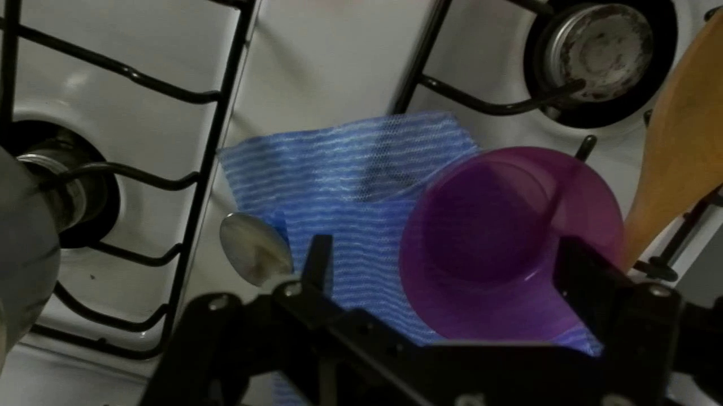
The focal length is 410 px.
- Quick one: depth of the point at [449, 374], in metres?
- 0.076 metres
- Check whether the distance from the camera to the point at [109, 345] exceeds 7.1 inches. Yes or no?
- Yes
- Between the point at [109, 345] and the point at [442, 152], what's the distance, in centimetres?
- 30.8 centimetres
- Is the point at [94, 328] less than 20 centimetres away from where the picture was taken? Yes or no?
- No
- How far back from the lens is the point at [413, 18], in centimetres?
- 24.8 centimetres
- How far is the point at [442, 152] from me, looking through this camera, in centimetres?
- 25.0 centimetres
